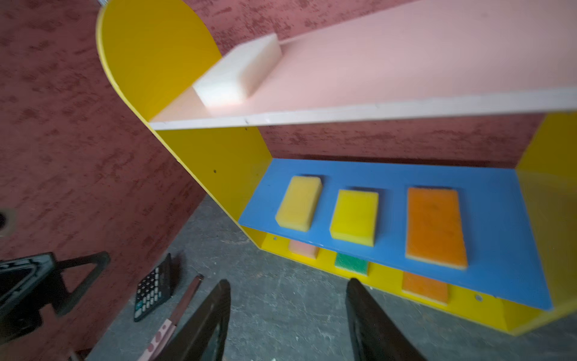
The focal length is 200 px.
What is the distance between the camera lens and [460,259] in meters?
0.266

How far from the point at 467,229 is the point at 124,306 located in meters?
0.949

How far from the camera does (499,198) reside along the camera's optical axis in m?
0.312

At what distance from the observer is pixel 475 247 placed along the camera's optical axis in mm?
285

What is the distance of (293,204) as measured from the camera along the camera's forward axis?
41.6cm

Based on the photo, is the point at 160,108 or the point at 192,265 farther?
the point at 192,265

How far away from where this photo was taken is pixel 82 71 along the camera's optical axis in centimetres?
54.6

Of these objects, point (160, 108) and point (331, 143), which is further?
point (331, 143)

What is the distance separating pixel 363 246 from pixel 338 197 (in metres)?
0.091

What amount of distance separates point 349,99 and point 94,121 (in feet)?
2.392

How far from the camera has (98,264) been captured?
0.272 metres

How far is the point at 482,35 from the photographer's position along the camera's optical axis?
14.9 centimetres

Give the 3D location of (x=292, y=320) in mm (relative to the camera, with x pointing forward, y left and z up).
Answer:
(437, -18, -293)

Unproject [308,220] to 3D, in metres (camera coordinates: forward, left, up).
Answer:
(0.390, -0.046, -0.081)

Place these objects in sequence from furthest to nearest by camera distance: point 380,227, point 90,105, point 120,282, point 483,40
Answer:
point 120,282, point 90,105, point 380,227, point 483,40

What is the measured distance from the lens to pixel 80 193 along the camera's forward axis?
0.562 meters

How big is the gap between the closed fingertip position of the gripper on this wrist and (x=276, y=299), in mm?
443

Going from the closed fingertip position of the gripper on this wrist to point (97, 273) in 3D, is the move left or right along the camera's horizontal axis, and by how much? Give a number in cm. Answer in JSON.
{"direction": "left", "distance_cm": 25.2}

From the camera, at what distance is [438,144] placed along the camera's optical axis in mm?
472

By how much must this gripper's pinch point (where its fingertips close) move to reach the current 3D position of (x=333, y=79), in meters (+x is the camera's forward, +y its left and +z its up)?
(0.091, -0.046, 0.133)

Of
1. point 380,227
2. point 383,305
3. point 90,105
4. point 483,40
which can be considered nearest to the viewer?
point 483,40

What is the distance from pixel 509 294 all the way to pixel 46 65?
3.180 feet

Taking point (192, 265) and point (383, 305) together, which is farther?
point (192, 265)

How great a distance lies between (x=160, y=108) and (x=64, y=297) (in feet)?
0.876

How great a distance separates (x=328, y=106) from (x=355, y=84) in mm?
32

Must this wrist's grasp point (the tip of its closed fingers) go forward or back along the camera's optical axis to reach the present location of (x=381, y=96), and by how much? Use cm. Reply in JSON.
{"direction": "forward", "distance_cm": 5.1}

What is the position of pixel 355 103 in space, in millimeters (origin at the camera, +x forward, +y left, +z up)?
(151, -53, 50)
